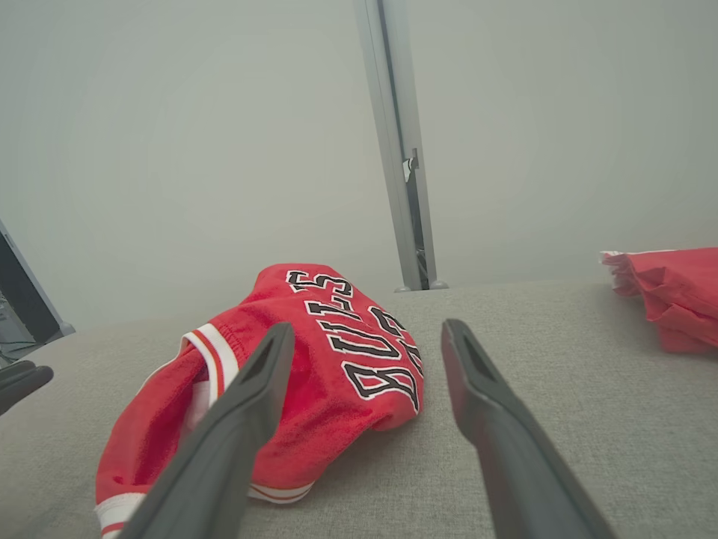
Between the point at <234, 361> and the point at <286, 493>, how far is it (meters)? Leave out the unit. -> 0.080
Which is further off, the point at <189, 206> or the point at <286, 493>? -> point at <189, 206>
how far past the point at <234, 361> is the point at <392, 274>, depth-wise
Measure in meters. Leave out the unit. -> 0.565
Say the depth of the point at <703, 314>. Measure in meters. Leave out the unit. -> 0.236
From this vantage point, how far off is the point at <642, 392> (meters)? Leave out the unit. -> 0.232
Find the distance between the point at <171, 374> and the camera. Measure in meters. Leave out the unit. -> 0.213
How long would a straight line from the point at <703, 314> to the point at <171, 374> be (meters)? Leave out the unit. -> 0.342
